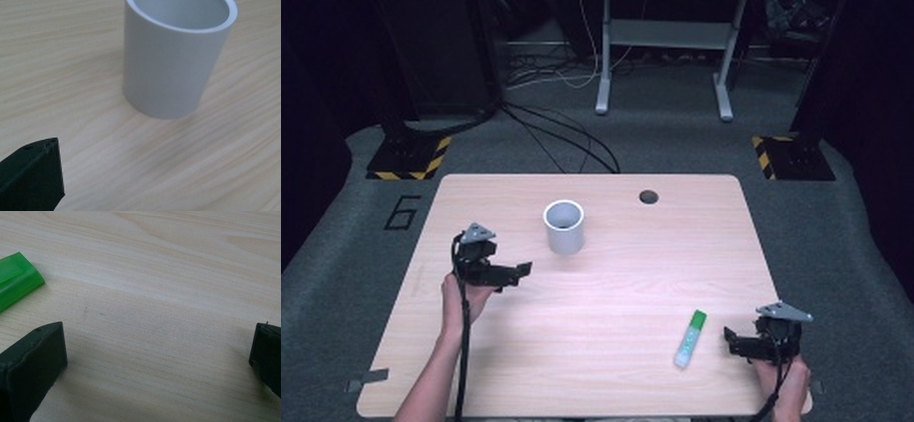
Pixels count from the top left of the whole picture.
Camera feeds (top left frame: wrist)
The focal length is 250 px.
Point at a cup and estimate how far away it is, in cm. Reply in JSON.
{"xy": [178, 55], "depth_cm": 18.8}
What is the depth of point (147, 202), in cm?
19.3
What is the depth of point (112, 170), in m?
0.204
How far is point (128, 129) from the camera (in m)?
0.229
